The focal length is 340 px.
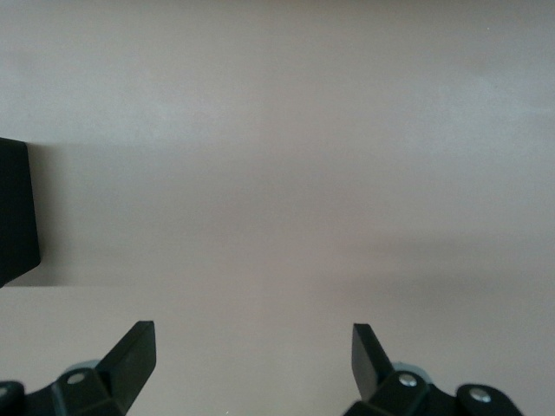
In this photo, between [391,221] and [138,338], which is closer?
[138,338]

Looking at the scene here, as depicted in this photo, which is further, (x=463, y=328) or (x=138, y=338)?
(x=463, y=328)

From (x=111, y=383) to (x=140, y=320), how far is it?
1.807 ft

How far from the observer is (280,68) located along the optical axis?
551 millimetres

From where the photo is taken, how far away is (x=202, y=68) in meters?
0.553

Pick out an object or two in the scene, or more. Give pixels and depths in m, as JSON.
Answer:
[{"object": "box", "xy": [16, 208], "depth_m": 0.540}]

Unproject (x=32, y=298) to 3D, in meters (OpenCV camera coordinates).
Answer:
(-0.456, 0.165, 0.613)

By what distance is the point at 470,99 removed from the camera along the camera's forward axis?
1.812 ft

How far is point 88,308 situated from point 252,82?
0.505m

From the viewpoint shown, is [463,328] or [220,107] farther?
[463,328]

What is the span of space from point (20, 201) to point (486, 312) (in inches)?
32.58

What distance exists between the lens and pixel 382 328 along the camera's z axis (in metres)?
0.610

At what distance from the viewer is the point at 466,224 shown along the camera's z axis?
1.907ft

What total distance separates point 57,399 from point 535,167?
697mm

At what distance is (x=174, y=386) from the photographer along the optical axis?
0.633 meters

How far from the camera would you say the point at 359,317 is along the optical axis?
60.8 centimetres

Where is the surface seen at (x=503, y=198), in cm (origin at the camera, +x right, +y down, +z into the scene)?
(38.6, -2.0, 57.4)

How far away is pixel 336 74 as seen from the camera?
55.1 cm
